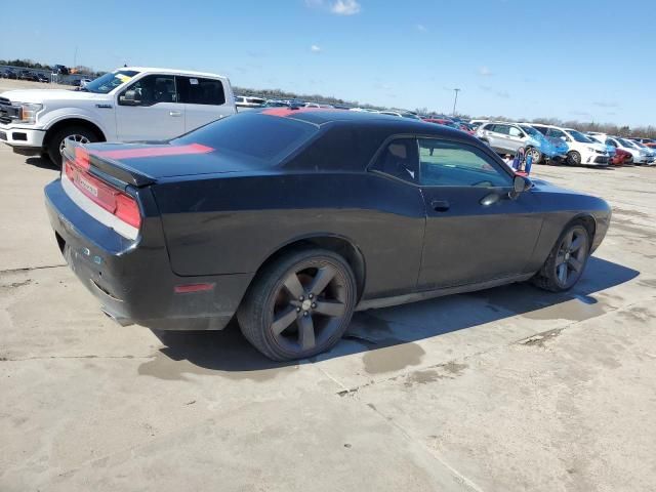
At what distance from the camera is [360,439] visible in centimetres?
263

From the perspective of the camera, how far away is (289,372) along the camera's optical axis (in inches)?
125

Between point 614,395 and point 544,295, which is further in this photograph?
point 544,295

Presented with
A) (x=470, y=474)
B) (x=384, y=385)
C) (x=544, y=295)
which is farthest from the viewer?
(x=544, y=295)

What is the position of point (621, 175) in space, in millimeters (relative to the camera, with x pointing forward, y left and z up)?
(22938, -12751, 3049)

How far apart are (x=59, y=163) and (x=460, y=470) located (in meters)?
8.33

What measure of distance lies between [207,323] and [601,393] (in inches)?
99.4

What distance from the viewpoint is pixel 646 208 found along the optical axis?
12.3 meters

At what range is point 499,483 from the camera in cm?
245

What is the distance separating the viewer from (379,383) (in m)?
3.18

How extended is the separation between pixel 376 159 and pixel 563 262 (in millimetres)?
2681

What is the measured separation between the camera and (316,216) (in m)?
3.11

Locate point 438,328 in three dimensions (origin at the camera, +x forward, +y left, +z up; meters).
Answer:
(4.09, -0.85, -0.64)

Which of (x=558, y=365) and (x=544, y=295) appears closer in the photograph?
(x=558, y=365)

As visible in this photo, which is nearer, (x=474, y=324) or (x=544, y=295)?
(x=474, y=324)

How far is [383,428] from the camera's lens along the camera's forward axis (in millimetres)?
2730

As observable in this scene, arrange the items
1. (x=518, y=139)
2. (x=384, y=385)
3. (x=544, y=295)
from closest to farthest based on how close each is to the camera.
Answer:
1. (x=384, y=385)
2. (x=544, y=295)
3. (x=518, y=139)

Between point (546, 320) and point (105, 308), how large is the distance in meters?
3.55

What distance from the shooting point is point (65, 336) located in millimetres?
3301

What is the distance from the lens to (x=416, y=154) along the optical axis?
3.77 meters

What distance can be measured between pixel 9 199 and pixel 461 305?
5.41 meters

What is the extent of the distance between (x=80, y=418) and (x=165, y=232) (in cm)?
99

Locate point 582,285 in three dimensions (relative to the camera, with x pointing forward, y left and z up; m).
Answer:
(5.70, -2.75, -0.43)
